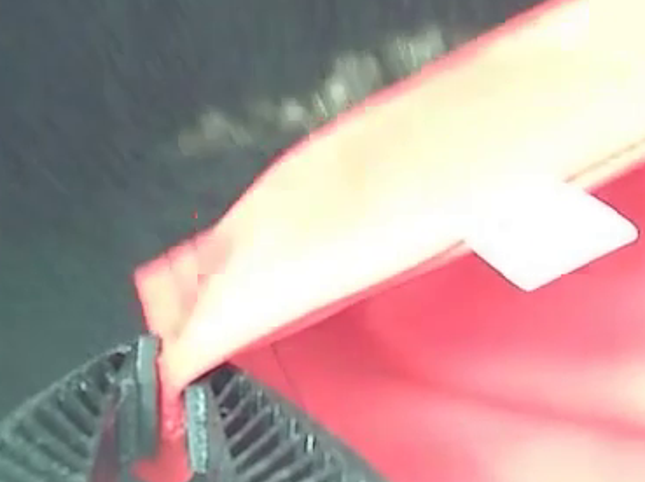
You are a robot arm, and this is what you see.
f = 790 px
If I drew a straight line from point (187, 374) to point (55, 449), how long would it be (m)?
Around 0.030 m, point to point.

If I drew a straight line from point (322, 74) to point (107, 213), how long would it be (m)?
Around 0.055 m, point to point.

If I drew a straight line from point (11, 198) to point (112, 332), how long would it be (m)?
Around 0.037 m, point to point.

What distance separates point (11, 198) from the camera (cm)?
16.8 cm from the camera.

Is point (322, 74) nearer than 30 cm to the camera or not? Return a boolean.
True

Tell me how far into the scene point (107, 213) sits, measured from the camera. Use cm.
Close to 16.9 cm.

